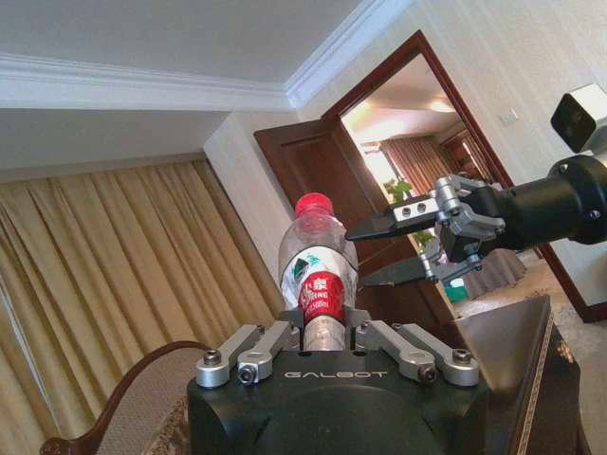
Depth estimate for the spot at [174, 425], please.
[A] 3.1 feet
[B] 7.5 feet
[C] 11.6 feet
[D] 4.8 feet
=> D
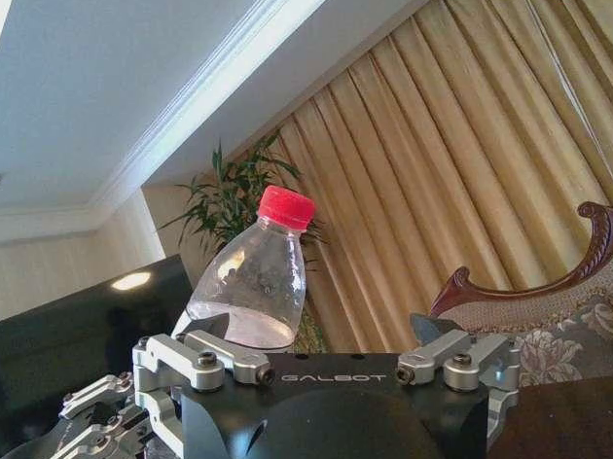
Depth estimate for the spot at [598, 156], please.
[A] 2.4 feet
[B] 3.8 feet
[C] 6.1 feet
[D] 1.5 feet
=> C
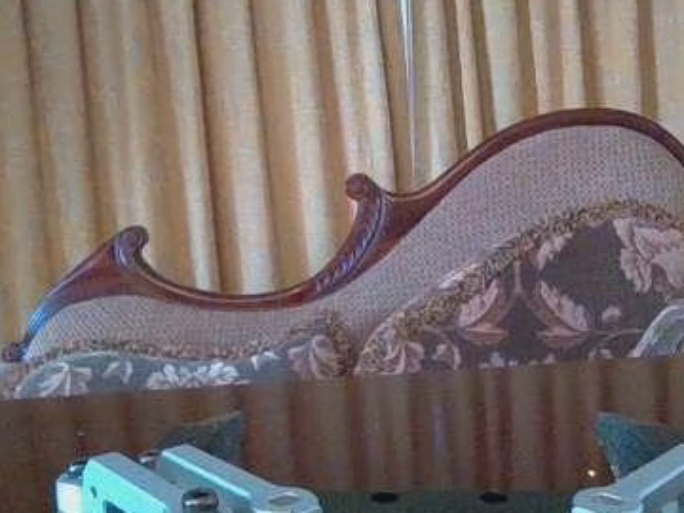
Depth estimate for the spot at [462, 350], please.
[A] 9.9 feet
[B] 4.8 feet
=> B
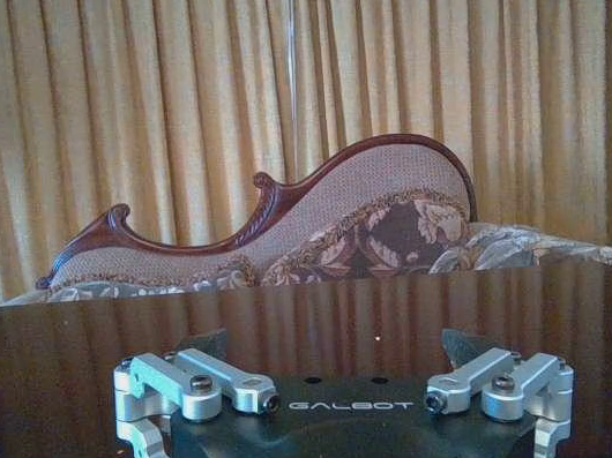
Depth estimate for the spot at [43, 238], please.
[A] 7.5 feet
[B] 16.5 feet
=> A
